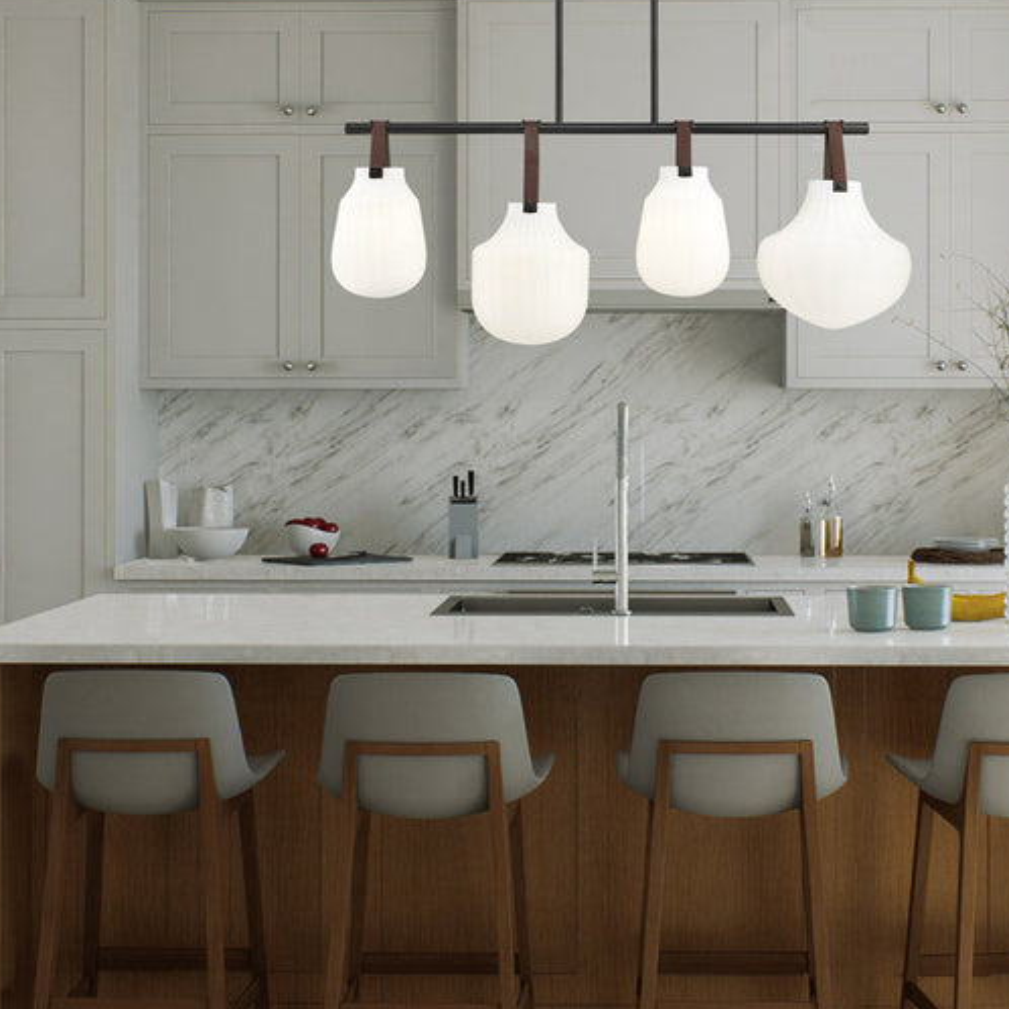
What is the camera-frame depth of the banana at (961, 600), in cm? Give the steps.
Edge pixels: (907, 584), (1004, 594)
True span across the line of sight ≈ 21.2 cm
Apparent span = √((1004 − 907)² + (594 − 584)²) = 98 px
Focal length ≈ 1500 px
Distance = focal length × true span / apparent span = 1500 × 21.2 / 98 = 324.5 cm
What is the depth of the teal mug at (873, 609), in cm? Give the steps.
Edge pixels: (847, 609), (898, 609)
True span across the line of sight ≈ 10.3 cm
Apparent span = 898 − 847 = 51 px
Distance = focal length × true span / apparent span = 1500 × 10.3 / 51 = 302.9 cm
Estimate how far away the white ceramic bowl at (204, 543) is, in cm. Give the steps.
Edge pixels: (171, 535), (249, 534)
True span across the line of sight ≈ 24.7 cm
Apparent span = √((249 − 171)² + (535 − 534)²) = 78 px
Distance = focal length × true span / apparent span = 1500 × 24.7 / 78 = 475.0 cm
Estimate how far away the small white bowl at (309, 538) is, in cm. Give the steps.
Edge pixels: (287, 534), (340, 534)
True span across the line of sight ≈ 17.0 cm
Apparent span = 340 − 287 = 53 px
Distance = focal length × true span / apparent span = 1500 × 17.0 / 53 = 481.1 cm
